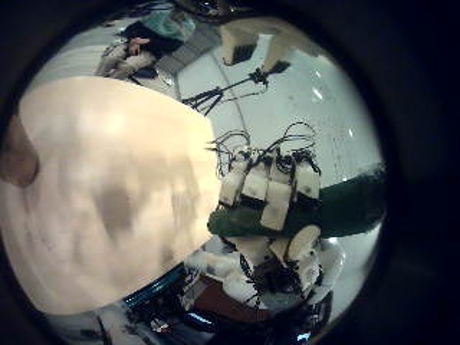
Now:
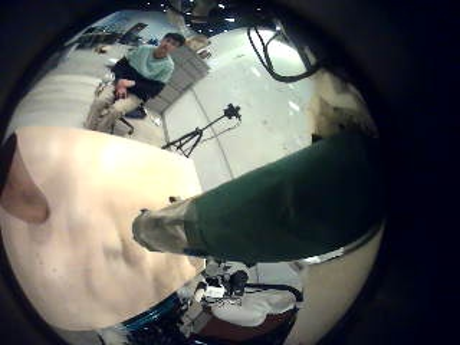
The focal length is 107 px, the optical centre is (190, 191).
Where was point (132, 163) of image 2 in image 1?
[144, 110]
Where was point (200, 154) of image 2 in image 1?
[218, 115]
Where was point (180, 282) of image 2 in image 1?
[188, 249]
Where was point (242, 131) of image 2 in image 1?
[264, 99]
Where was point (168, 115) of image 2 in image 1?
[182, 77]
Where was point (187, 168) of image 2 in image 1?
[204, 127]
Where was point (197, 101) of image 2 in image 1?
[216, 64]
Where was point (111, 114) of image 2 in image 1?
[121, 69]
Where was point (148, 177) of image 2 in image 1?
[162, 127]
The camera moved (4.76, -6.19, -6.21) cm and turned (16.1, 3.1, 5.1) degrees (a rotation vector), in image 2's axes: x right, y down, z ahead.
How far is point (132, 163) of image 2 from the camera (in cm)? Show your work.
Same point in image 1: (144, 110)
Lens distortion: too large to triangulate
Depth ~ 45.7 cm
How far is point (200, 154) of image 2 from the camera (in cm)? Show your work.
Same point in image 1: (218, 115)
Lens distortion: too large to triangulate
Depth ~ 135.5 cm
